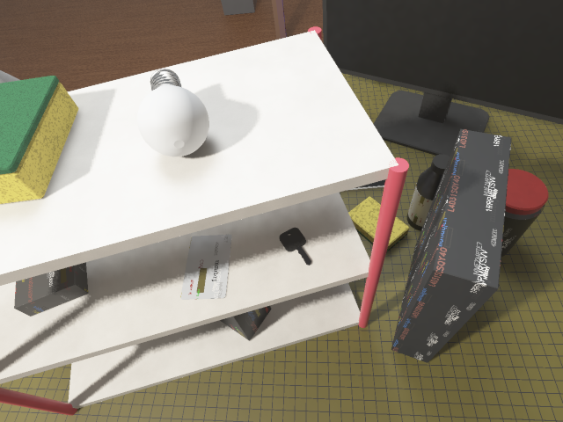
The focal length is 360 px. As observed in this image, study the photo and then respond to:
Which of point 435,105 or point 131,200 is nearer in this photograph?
point 131,200

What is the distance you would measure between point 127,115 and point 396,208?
0.852 feet

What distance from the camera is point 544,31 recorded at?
55.9 centimetres

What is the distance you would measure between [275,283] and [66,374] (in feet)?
1.357

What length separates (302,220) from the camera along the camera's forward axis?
464mm

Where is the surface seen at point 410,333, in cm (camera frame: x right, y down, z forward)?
(16.5, 15.7, 46.0)

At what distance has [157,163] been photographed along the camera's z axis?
297 millimetres

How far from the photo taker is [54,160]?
1.000ft

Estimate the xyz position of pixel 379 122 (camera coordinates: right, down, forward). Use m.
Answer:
(0.221, -0.200, 0.811)

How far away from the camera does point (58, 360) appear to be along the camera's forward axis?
0.394 meters

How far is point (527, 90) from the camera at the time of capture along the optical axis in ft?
2.092

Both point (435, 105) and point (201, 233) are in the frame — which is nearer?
point (201, 233)

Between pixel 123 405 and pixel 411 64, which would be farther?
pixel 411 64

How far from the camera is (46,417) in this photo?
1.780 ft

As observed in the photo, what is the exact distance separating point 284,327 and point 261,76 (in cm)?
38.3

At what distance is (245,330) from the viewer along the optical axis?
526mm

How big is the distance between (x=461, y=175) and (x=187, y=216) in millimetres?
282
